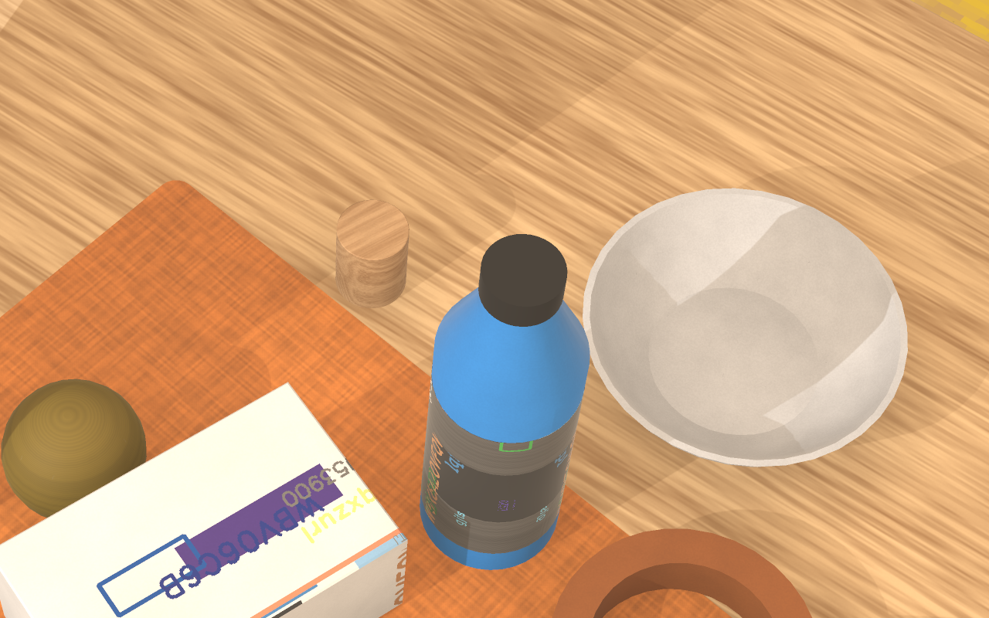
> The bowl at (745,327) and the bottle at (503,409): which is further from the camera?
I think the bowl.
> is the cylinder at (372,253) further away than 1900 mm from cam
nope
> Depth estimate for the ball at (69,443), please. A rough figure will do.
About 876 mm from the camera.
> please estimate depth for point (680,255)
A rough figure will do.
Close to 991 mm.
